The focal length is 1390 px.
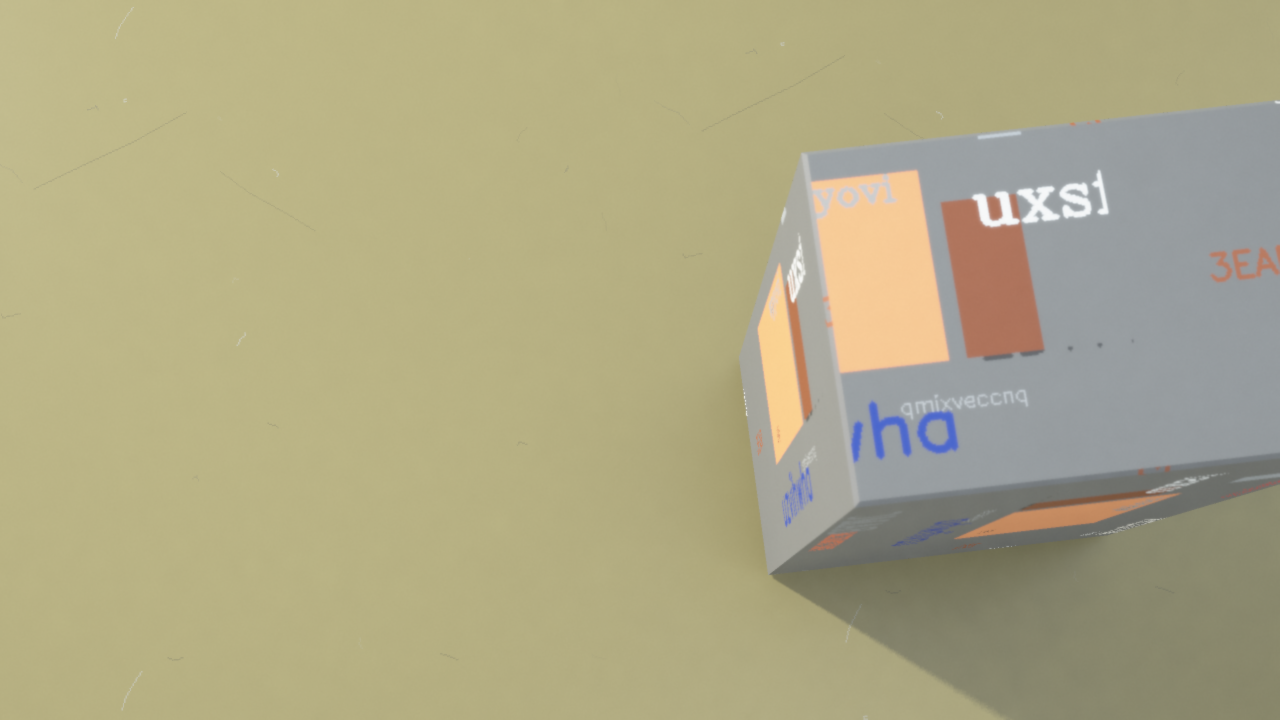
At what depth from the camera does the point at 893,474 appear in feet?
0.718

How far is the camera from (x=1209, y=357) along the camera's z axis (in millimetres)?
223

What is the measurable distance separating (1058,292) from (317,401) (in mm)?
221

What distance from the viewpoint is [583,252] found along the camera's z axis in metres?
0.389

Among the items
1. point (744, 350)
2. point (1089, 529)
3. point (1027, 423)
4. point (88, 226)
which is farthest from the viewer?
point (88, 226)

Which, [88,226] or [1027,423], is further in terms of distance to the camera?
[88,226]

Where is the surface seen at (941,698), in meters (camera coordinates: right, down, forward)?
(0.078, 0.088, 0.363)

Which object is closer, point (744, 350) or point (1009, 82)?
point (744, 350)

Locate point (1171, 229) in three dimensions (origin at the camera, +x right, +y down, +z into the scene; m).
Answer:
(0.087, -0.021, 0.228)

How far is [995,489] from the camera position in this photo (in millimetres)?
219

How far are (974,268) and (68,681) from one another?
0.265 meters

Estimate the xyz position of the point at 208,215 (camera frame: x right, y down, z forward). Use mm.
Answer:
(-121, -41, 392)

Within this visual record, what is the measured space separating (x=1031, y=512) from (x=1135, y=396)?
52 millimetres

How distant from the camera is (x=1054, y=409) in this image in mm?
221

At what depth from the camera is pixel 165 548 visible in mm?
371

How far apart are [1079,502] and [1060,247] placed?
0.056m

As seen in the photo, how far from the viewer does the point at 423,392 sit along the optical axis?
38.1 centimetres

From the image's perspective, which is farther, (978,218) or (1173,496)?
(1173,496)

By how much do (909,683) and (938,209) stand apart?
17.5 cm

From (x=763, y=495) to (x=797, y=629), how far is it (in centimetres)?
3.9

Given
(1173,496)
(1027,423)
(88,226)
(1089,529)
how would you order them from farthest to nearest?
(88,226), (1089,529), (1173,496), (1027,423)

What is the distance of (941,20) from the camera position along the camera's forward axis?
1.327 feet

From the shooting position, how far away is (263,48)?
1.322ft
